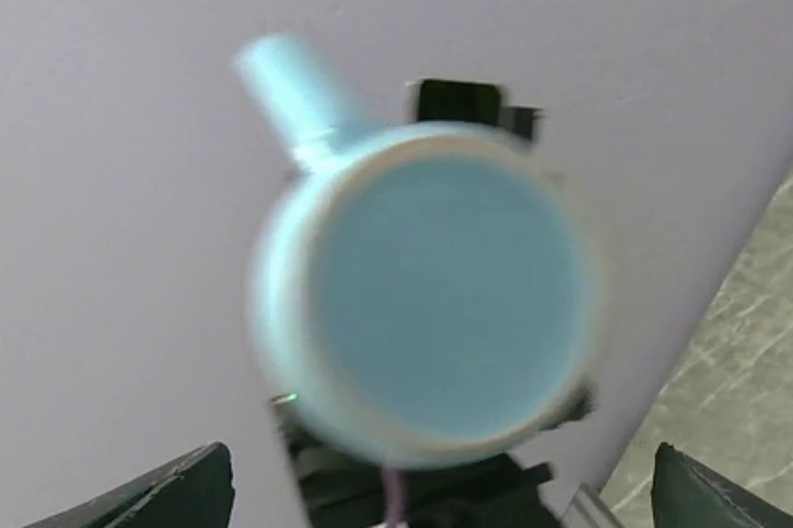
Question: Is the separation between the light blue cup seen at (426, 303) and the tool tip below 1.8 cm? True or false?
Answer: false

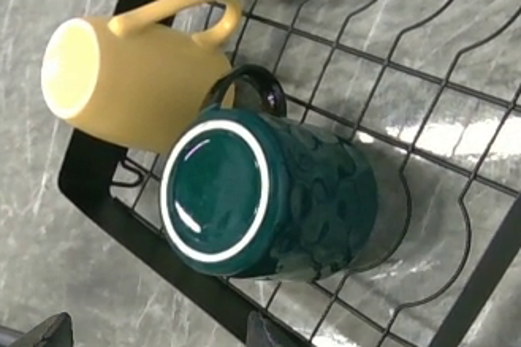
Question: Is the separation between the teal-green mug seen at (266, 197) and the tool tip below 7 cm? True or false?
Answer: false

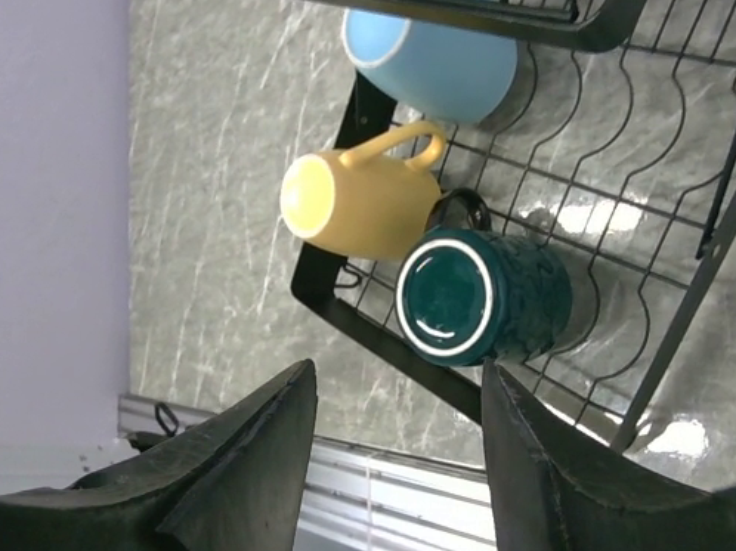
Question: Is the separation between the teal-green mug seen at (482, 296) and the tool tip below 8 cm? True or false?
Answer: false

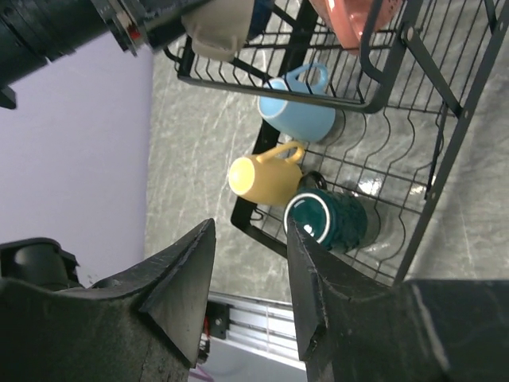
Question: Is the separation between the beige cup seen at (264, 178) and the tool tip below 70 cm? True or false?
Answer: true

